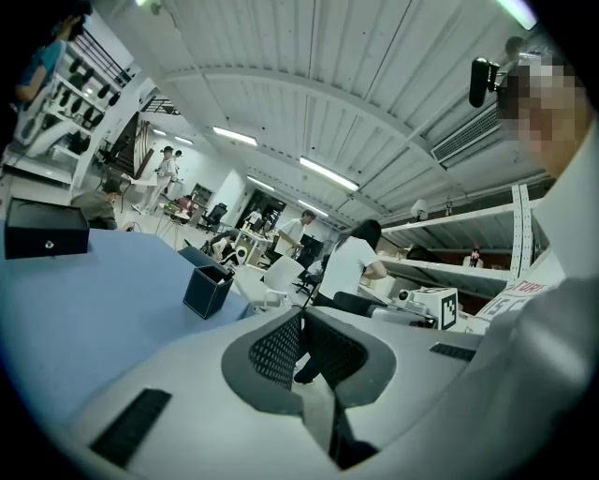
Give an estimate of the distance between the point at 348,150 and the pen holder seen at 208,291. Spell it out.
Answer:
Two hundred sixty-two centimetres.
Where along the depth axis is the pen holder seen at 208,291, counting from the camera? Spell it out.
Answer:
Thirty-two centimetres.
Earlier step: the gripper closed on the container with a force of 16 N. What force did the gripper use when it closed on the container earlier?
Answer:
16 N
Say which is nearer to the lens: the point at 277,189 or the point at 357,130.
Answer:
The point at 357,130.
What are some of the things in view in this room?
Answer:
Table, dark boxes, chairs, shelves, people, ceiling lights
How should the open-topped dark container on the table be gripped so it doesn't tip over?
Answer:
Gently by its sides, kept upright
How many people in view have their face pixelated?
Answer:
One person has a pixelated face.
